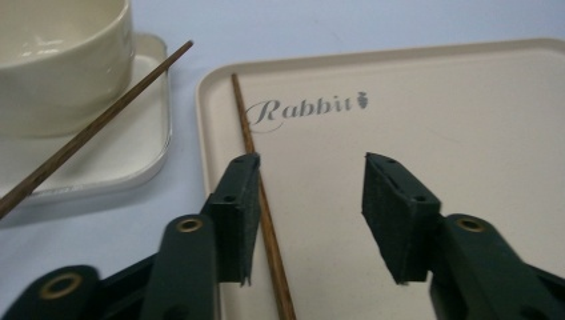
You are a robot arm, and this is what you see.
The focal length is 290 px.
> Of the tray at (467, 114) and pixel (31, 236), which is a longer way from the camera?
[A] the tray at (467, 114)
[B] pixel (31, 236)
A
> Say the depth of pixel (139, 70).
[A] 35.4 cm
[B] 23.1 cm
B
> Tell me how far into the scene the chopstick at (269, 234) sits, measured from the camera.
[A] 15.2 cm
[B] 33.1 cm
A
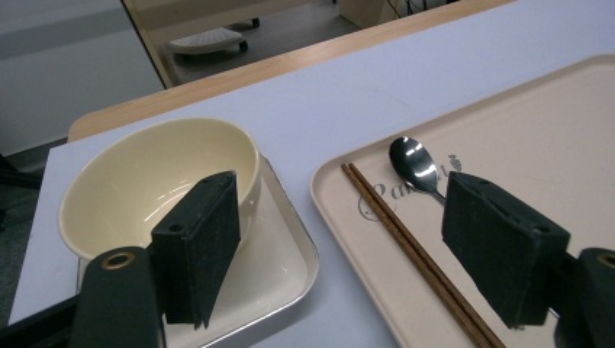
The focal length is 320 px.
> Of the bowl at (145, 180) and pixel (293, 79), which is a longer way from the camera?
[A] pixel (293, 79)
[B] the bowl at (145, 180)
A
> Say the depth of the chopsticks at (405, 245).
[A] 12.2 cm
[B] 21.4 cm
B
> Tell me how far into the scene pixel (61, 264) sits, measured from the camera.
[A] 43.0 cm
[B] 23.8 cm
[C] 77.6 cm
B
